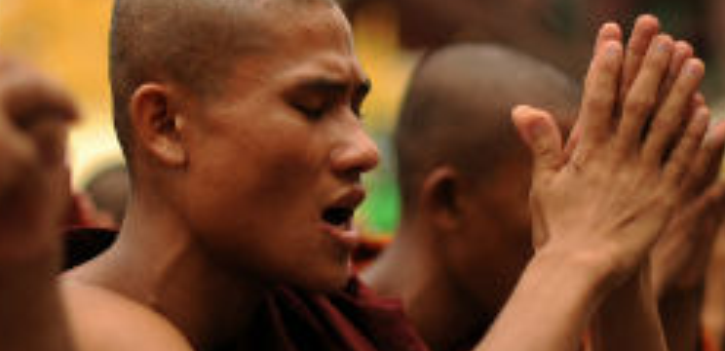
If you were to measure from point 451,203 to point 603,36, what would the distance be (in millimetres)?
1062

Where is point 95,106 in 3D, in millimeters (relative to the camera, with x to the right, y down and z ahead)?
(-3121, -802, 22049)

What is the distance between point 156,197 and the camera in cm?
238

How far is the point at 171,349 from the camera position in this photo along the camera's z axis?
2187 mm

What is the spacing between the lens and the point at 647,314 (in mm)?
2573

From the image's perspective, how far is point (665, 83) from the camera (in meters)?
2.37

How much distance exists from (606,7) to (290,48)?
889 inches

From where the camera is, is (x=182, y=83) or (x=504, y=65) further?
(x=504, y=65)

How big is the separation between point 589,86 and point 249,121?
1.39ft

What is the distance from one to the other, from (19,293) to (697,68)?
3.39ft

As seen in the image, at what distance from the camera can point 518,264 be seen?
132 inches

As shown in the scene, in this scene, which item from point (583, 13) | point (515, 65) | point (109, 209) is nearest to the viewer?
point (515, 65)

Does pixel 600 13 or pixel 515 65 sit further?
pixel 600 13

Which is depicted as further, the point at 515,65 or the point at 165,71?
the point at 515,65

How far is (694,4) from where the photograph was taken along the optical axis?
2869 centimetres

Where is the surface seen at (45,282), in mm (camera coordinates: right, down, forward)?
(-270, 91, 1607)

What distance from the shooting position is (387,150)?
18500 mm

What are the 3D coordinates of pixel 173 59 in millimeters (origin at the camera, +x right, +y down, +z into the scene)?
(-238, -146, 2388)

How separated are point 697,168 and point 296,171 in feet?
1.64

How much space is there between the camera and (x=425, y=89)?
356 cm

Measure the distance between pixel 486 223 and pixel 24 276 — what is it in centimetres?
184

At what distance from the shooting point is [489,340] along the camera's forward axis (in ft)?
6.89

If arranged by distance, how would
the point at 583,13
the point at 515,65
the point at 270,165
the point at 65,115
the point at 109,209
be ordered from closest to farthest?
the point at 65,115 < the point at 270,165 < the point at 515,65 < the point at 109,209 < the point at 583,13
